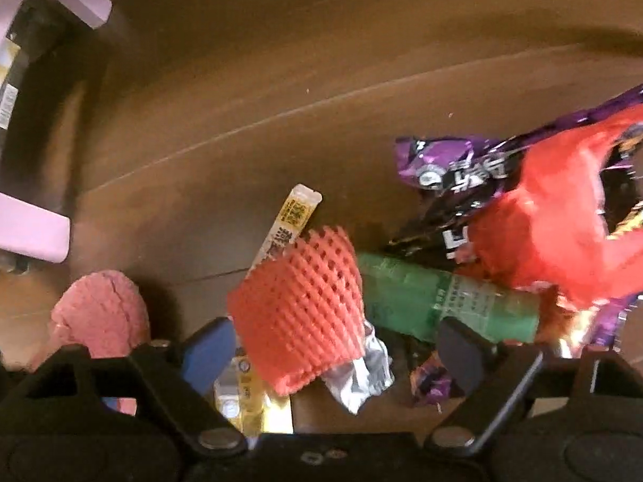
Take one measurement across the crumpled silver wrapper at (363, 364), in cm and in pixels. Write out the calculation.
Physical span ≈ 5.3 cm
Edge pixels: (329, 391), (386, 347)
Span in the image = √((386 − 329)² + (391 − 347)²) = 72 px
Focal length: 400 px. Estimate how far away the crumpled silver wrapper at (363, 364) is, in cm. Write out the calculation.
Distance = focal length × physical span ÷ span in the image = 400 × 5.3 ÷ 72 = 29.4 cm
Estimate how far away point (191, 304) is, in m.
0.372
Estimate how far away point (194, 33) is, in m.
0.461
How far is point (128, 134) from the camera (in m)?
0.452
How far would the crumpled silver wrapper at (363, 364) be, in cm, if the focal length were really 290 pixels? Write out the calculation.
Distance = focal length × physical span ÷ span in the image = 290 × 5.3 ÷ 72 = 21.3 cm
